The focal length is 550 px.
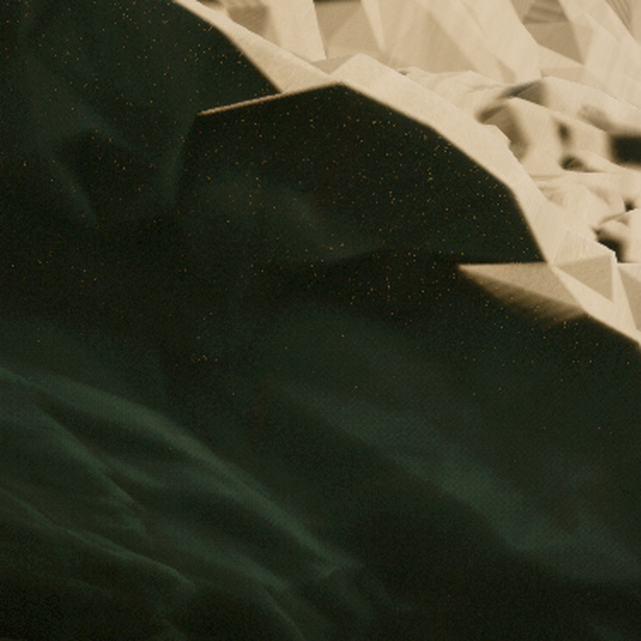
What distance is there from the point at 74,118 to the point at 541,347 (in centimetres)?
302

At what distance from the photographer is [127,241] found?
3.06 m

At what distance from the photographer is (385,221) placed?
2.85m

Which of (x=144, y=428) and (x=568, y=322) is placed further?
(x=144, y=428)

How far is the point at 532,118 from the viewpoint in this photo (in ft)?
24.0

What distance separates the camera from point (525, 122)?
727 cm

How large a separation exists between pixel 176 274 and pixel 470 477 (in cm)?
301

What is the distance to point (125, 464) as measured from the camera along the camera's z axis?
518 centimetres

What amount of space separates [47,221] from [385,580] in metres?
4.42

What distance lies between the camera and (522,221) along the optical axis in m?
2.86

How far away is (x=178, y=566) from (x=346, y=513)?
13.2 feet

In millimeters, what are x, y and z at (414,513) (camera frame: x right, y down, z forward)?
(891, 1808, 5123)

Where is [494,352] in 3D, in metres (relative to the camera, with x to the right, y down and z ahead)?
(1.09, 0.20, 3.35)

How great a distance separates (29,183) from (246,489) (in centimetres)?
332

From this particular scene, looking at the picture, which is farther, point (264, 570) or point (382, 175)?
point (264, 570)

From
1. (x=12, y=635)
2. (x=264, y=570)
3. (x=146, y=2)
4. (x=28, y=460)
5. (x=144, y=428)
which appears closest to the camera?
(x=146, y=2)

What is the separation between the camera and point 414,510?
5095 mm

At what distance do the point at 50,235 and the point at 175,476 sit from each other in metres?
2.86

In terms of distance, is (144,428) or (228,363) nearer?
(228,363)

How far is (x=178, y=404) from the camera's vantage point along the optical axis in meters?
3.87

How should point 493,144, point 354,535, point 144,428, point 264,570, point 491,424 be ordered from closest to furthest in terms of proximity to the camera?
point 493,144, point 491,424, point 144,428, point 354,535, point 264,570

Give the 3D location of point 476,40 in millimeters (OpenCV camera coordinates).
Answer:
(4511, -8087, 15450)

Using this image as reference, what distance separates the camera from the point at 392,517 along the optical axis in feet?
16.8
